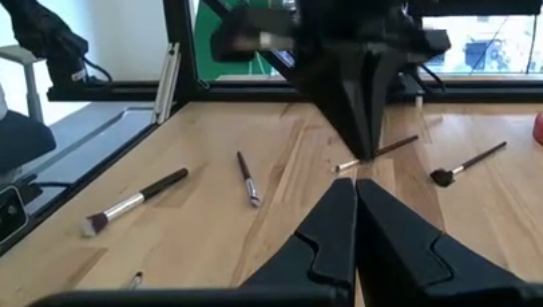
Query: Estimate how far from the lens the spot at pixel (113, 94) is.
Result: approx. 843 millimeters
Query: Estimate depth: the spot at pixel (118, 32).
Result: approx. 3246 millimeters
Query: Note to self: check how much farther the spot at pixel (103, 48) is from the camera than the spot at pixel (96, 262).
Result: approx. 2873 millimeters
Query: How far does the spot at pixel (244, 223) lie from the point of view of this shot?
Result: approx. 439 millimeters
